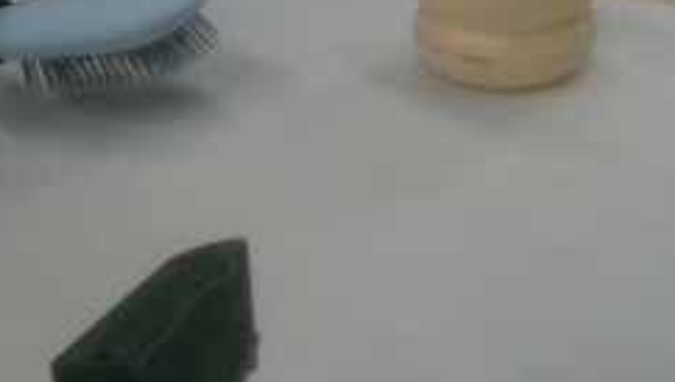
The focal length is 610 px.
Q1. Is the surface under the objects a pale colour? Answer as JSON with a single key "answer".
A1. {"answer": "yes"}

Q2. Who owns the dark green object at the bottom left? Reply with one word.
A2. Unknown

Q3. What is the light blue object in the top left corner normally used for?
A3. Brushing hair

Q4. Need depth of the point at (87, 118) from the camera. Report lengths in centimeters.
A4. 35.1 cm.

